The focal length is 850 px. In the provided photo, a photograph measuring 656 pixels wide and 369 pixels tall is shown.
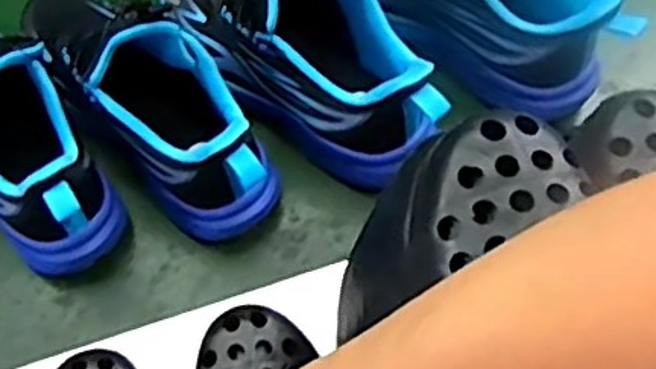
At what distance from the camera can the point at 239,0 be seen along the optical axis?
60.1cm

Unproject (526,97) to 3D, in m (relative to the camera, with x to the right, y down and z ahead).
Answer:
(0.142, -0.063, 0.635)

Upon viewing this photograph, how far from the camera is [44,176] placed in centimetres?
49.6

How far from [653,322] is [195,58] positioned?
0.382 metres

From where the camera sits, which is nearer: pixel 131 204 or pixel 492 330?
pixel 492 330

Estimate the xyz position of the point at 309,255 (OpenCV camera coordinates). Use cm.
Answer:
(-1.4, 5.0, 59.8)

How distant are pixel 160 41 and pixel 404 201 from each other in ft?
0.693

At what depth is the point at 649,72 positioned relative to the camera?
0.675 meters

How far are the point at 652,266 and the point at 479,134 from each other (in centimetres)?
16.3

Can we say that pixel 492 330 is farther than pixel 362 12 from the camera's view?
No

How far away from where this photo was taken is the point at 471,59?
64.1cm

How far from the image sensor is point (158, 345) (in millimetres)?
537

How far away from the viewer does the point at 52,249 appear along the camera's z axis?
1.813ft

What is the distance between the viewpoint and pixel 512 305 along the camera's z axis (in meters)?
0.260

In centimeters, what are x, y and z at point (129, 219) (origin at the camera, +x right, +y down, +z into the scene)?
(-14.2, 2.5, 59.9)

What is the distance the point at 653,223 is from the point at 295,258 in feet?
1.220

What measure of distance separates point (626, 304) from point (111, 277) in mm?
422

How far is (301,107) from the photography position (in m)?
0.592

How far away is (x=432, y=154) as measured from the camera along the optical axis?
0.413m

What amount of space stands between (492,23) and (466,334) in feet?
1.224
